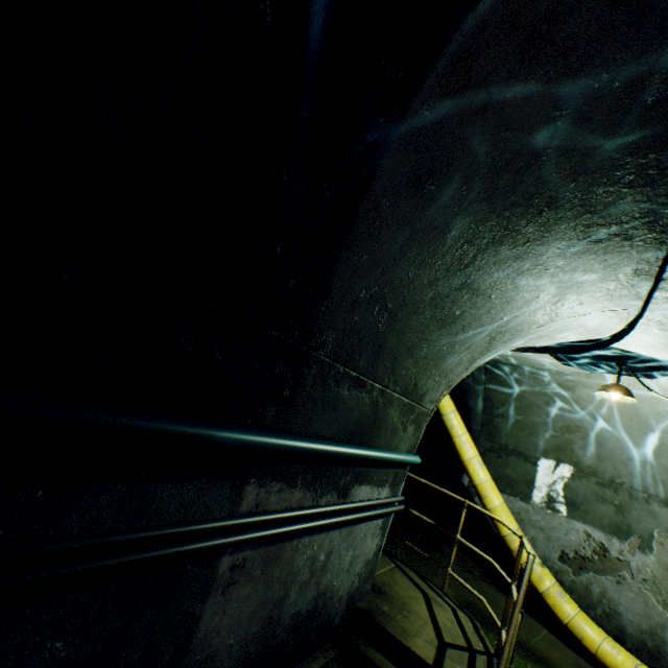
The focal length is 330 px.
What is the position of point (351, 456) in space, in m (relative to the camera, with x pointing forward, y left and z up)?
(2.72, -0.14, -1.00)

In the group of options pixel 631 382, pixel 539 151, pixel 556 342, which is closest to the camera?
pixel 539 151

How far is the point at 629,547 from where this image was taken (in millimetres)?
5680

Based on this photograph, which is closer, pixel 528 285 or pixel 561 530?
pixel 528 285

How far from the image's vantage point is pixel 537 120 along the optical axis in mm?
1646

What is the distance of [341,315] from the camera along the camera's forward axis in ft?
7.28

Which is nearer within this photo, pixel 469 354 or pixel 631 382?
pixel 469 354

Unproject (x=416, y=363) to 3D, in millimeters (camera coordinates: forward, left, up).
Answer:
(3264, -811, -291)

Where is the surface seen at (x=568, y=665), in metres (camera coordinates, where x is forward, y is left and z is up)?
(5.33, -3.74, -5.29)

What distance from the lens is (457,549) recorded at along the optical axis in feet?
24.7

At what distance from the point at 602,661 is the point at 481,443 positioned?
375 cm

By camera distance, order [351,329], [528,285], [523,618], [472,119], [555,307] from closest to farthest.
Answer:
[472,119] < [351,329] < [528,285] < [555,307] < [523,618]

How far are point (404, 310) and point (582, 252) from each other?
4.87 feet

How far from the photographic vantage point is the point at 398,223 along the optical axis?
6.43ft

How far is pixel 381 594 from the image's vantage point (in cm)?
400

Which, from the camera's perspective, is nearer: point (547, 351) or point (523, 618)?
point (547, 351)

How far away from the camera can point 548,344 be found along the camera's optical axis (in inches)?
198

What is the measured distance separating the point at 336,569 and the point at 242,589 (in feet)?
4.15

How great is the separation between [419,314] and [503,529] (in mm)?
5940

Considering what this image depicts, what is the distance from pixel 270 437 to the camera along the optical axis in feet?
6.43

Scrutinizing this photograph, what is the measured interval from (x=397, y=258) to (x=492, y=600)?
7.65 metres

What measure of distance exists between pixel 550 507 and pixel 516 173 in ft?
24.2

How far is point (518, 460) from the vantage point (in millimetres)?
7383
